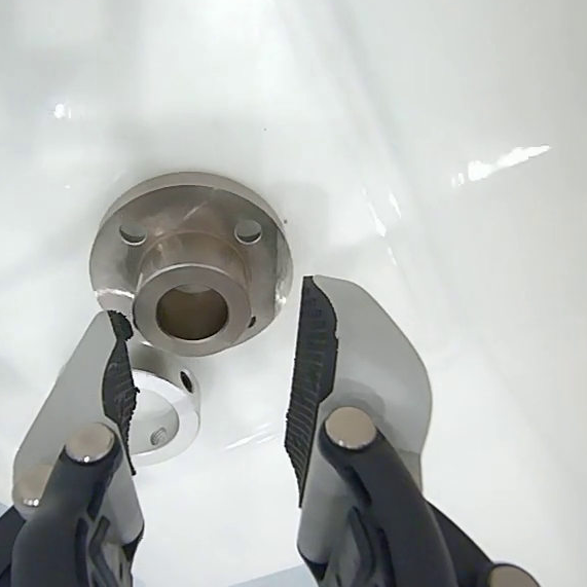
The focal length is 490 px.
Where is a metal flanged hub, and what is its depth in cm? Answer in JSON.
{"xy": [188, 255], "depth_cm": 11.6}
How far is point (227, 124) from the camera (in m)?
0.121
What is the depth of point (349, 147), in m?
0.126
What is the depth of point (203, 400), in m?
0.184
